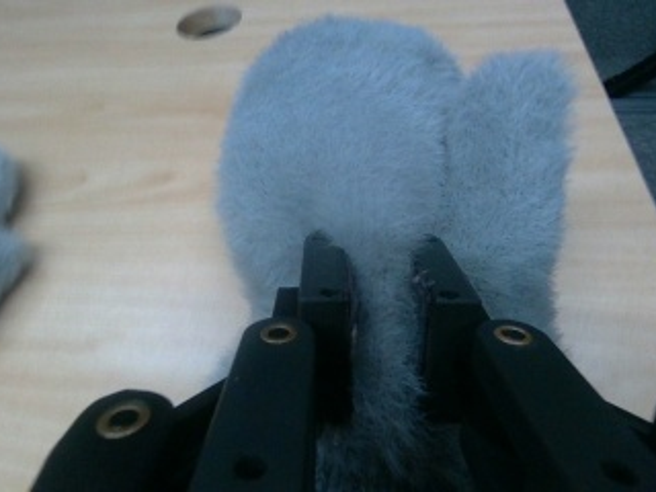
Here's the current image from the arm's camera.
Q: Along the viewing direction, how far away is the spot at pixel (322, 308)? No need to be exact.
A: Roughly 3 in.
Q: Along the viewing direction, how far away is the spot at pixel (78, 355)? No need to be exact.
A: Roughly 7 in.
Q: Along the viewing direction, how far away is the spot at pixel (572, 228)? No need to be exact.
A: Roughly 7 in.
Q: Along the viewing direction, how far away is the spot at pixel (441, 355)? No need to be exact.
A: Roughly 3 in.
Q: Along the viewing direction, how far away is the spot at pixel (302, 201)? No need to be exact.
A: Roughly 4 in.
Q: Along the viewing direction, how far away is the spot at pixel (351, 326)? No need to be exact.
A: Roughly 3 in.
